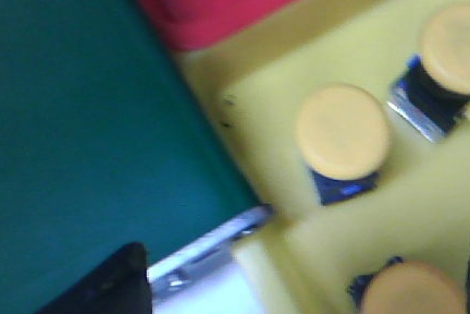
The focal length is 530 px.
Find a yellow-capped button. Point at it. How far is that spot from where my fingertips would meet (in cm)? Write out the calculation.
Where the fingertips would meet: at (319, 280), depth ≈ 11.7 cm
Yellow-capped button: at (344, 137), depth ≈ 20.5 cm
Forward = object depth - fingertip depth = 20.5 - 11.7 = 8.8 cm
Right of the fingertips ≈ 1.2 cm
Down from the fingertips ≈ -3.0 cm
Distance = sqrt(forward^2 + right^2 + down^2) = sqrt(8.8^2 + 1.2^2 + (-3.0)^2) = 9.4 cm
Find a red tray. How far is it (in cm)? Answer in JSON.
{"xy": [198, 1], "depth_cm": 30.2}
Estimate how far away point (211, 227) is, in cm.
20.6
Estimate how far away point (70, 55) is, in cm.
22.2
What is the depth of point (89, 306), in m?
0.086
